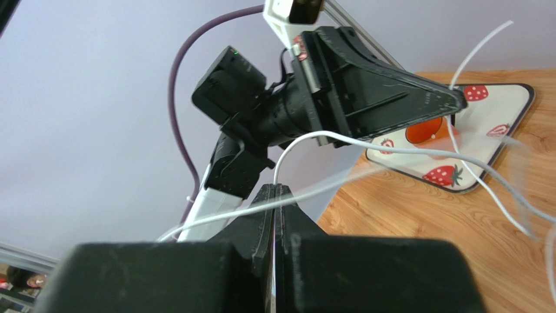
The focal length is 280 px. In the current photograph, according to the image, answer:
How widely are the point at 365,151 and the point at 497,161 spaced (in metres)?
0.377

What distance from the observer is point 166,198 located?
0.814m

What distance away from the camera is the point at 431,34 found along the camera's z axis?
2.198 ft

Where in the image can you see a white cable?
(303,137)

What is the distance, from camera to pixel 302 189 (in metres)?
0.921

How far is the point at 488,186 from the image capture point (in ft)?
1.772

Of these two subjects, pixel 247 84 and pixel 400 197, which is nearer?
pixel 247 84

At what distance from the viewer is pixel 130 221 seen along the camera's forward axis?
2.633ft

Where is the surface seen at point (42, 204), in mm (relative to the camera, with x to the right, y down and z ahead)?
(-610, 130, 730)

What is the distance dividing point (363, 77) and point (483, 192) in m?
0.480

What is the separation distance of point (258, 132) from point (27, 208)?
76.0 centimetres

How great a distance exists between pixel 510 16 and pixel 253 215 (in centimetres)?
65.3

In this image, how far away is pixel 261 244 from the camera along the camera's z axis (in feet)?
0.226

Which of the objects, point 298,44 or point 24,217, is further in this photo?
point 24,217

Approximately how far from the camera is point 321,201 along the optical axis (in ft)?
3.052

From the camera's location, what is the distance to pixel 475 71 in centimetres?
69.6

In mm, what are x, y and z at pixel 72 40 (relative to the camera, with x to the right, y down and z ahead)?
(-479, -273, 657)

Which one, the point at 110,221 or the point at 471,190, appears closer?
the point at 471,190
